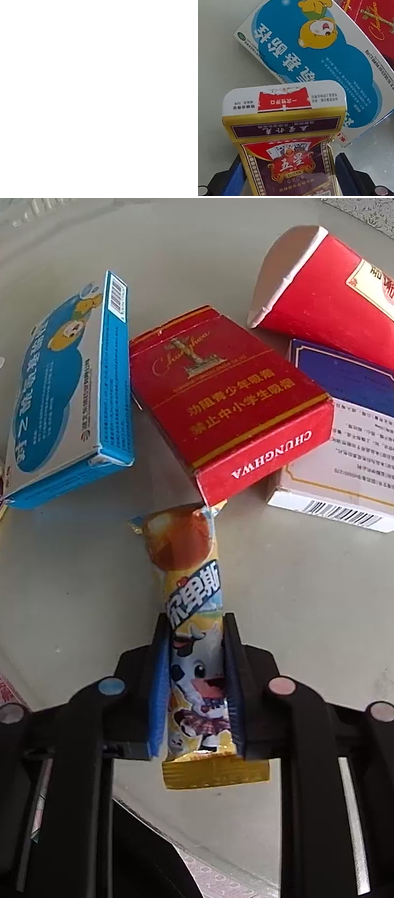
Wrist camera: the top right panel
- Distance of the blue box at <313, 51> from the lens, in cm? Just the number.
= 10.3
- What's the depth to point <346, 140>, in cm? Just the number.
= 11.9
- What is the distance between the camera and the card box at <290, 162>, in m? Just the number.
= 0.100
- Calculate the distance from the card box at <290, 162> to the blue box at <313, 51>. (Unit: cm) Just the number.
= 6.6
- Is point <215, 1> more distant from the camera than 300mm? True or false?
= False
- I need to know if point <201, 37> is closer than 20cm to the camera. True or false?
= True
